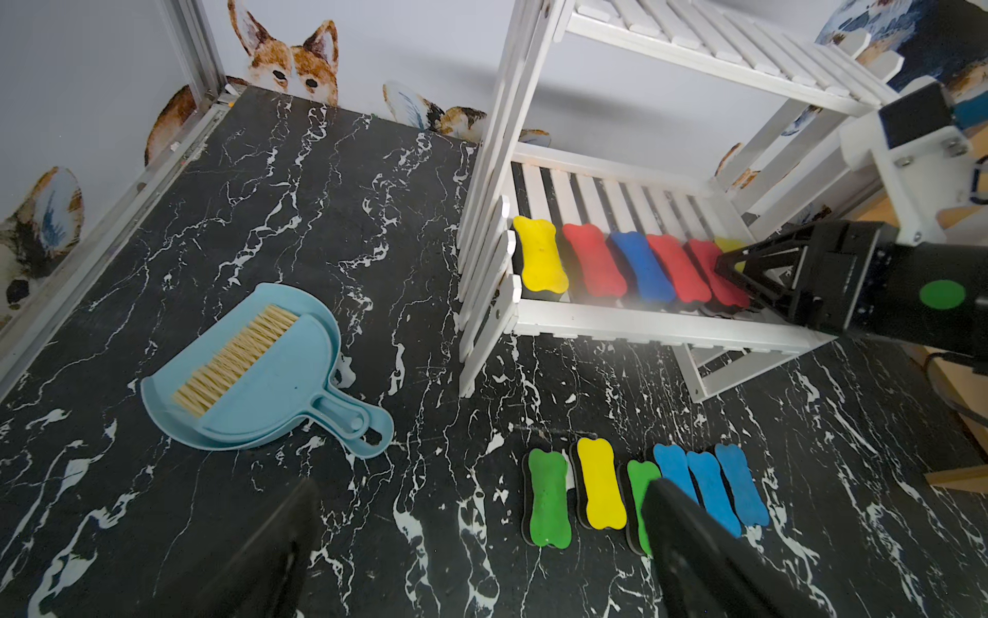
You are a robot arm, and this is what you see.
tool tip to the light blue dustpan, distance please
Options: 0.067 meters | 0.105 meters | 0.261 meters | 0.166 meters

0.261 meters

How far in the gripper's pointing direction does the yellow eraser @ (543,275) lie beyond the fingertips?
Options: 0.089 meters | 0.173 meters

0.173 meters

Tell me if the yellow eraser @ (543,275) is further right than the fingers.
Options: Yes | No

Yes

